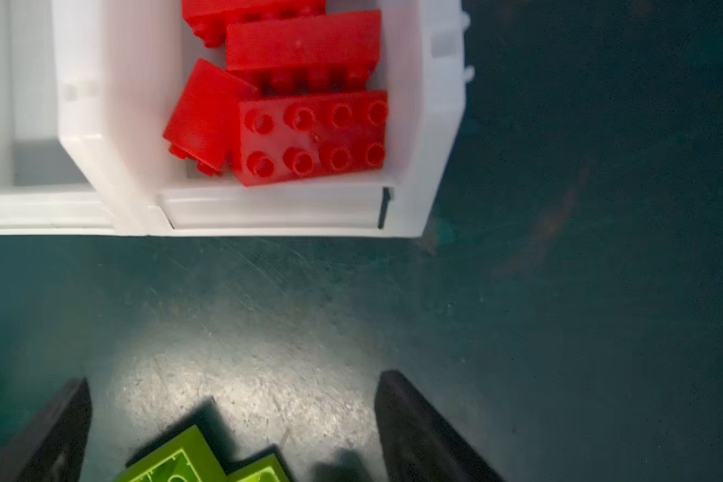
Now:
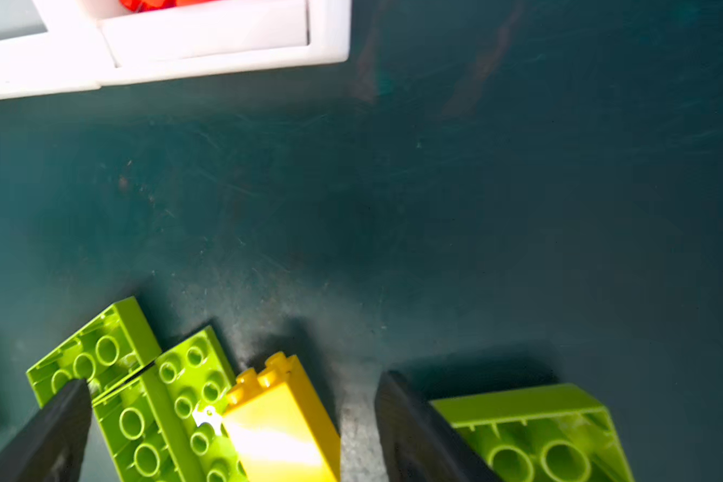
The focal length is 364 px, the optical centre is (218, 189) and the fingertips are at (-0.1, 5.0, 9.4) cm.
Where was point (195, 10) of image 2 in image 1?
[262, 195]
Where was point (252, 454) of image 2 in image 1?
out of view
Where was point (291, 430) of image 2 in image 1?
out of view
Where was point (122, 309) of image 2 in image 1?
[189, 449]
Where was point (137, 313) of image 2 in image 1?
[202, 446]
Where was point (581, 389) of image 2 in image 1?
out of view
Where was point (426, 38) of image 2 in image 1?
[491, 191]
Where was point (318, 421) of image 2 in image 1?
out of view
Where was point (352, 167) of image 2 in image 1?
[412, 313]
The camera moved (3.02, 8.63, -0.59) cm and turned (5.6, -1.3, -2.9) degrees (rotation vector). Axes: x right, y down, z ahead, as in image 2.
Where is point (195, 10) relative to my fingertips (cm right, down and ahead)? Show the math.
Match in image 1: (262, 195)
Lens distortion: small
Corrected for the turn = (262, 195) rotated by (-5.6, 1.3, 2.9) degrees = (269, 233)
Parallax in y = 233 - 10 = 223 px
Pixels from centre = 233 - 189 = 44 px
Depth = (focal length * move down - pixels from centre * move ahead) / parallax = (364 * 8.63 - 44 * (-0.59)) / 223 = (3141.32 - (-25.96)) / 223 = 3167.28 / 223 = 14.2 cm
Right of the camera ~ -0.9 cm
Down from the camera ~ -6.5 cm
Offset = (right, down, depth) - fingertips = (-0.9, -6.5, 14.2) - (-0.1, 5.0, 9.4) = (-0.8, -11.5, 4.8) cm
Between the fingers? no
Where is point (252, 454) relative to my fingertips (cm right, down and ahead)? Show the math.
Match in image 1: out of view, so can't triangulate
Depth by eye ~ 14.3 cm
Right of the camera ~ 1.3 cm
Down from the camera ~ 9.8 cm
Offset = (right, down, depth) - fingertips = (1.3, 9.8, 14.3) - (-0.1, 5.0, 9.4) = (1.4, 4.8, 4.9) cm
Between the fingers? no
